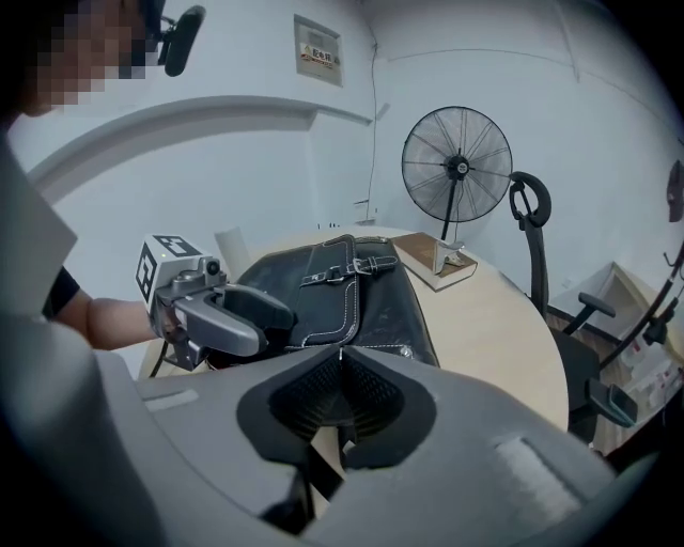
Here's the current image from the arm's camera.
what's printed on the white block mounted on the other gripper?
black-and-white square fiducial-style markers
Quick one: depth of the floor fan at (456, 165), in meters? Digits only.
0.834
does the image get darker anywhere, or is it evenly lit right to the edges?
The corners fall off to black, while the middle of the room is evenly lit.
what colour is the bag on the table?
The bag is black.
